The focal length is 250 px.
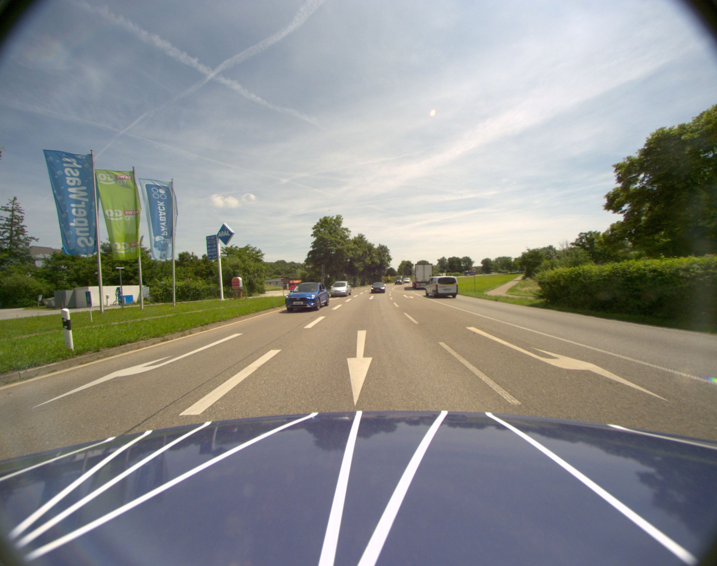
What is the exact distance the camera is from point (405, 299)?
21299mm

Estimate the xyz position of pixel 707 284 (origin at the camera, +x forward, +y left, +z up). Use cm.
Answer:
(698, -964, 4)

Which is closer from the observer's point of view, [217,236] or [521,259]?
[217,236]

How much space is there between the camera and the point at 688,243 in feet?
39.8

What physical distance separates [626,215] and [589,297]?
6807 millimetres

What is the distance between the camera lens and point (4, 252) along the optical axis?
38.4m

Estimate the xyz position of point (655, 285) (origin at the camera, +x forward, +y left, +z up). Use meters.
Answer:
(8.11, -9.51, 0.00)

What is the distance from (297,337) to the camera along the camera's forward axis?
316 inches

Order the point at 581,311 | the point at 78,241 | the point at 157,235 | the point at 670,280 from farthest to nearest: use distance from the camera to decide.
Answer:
the point at 157,235 > the point at 78,241 > the point at 581,311 > the point at 670,280

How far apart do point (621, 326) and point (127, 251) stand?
84.1 ft

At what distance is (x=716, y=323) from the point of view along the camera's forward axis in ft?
23.1

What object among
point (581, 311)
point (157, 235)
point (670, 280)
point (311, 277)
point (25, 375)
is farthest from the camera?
point (311, 277)

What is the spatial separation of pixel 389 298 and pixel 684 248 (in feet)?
56.8

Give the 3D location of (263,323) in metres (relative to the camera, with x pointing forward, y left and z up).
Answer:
(11.33, 4.35, -1.68)

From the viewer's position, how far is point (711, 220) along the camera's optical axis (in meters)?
10.5

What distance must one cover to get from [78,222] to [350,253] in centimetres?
3709

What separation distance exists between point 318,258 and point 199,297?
1991 cm

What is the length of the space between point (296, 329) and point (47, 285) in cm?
5166

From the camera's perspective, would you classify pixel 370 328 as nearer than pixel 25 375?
No

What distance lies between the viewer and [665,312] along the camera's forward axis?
8006 mm

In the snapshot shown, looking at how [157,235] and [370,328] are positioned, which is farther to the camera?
[157,235]

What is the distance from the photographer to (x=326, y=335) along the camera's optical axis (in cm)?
810

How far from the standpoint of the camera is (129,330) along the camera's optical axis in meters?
8.87
